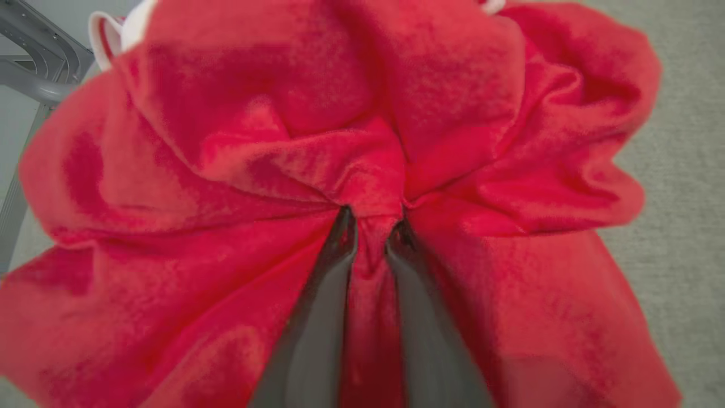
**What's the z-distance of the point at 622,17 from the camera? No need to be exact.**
That's 12 centimetres.

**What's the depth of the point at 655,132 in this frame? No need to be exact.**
It's about 10 centimetres away.

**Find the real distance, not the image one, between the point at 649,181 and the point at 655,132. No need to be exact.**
Just about 2 centimetres.

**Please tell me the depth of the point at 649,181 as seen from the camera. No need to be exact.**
9 centimetres.

